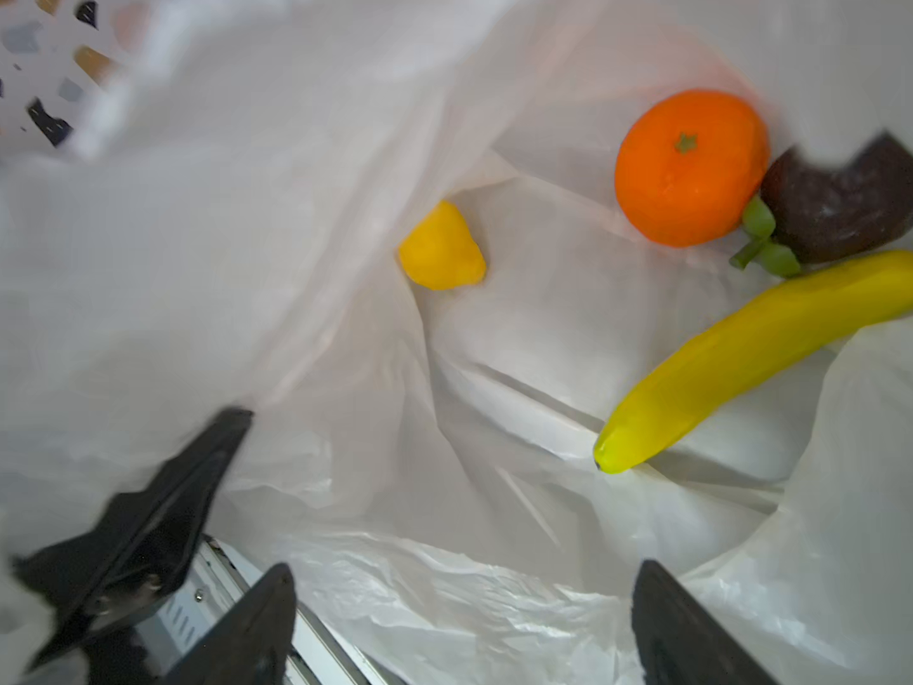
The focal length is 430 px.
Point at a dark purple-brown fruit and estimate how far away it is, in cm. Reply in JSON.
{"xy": [844, 211], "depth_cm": 18.2}
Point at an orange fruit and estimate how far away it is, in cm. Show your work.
Location: (696, 150)
Edges: (629, 132), (749, 199)
Apparent size = √((749 − 629)² + (199 − 132)²) = 137 px
Real size ≈ 6.6 cm
Distance = focal length × real size / apparent size = 430 × 6.6 / 137 = 20.7 cm
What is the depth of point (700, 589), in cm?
18.6
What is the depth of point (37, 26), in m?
0.45
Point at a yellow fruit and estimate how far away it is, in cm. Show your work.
Location: (443, 261)
Edges: (404, 270), (471, 236)
Apparent size = √((471 − 404)² + (270 − 236)²) = 75 px
Real size ≈ 4.7 cm
Distance = focal length × real size / apparent size = 430 × 4.7 / 75 = 26.9 cm
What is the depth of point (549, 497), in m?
0.25
